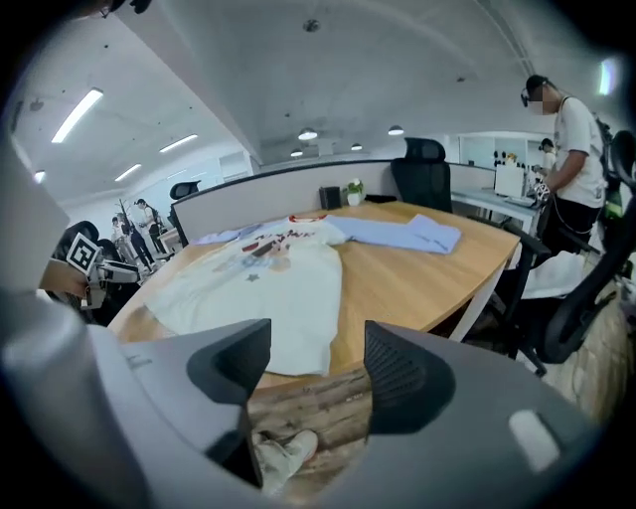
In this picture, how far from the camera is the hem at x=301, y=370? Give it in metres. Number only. 0.128
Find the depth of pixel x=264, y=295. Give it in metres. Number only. 0.244
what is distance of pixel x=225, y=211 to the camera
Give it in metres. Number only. 0.750
